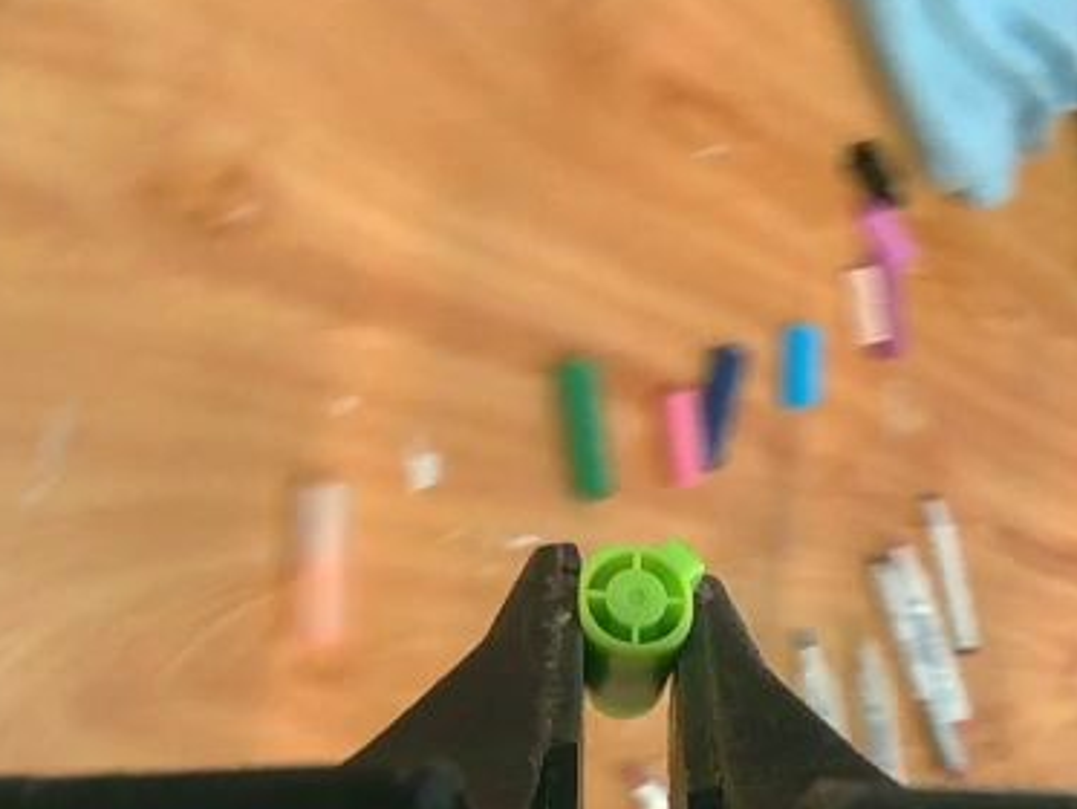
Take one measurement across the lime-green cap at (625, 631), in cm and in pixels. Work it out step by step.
True span ≈ 1.1 cm
Opposite edges: (583, 635), (690, 626)
Apparent span = √((690 − 583)² + (635 − 626)²) = 107 px
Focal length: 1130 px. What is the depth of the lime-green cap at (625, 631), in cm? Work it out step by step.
Depth = focal length × true span ÷ apparent span = 1130 × 1.1 ÷ 107 = 11.6 cm
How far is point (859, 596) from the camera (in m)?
0.47
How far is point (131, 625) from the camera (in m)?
0.24
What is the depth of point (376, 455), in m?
0.28
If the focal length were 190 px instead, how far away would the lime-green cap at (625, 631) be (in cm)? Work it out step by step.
Depth = focal length × true span ÷ apparent span = 190 × 1.1 ÷ 107 = 2.0 cm
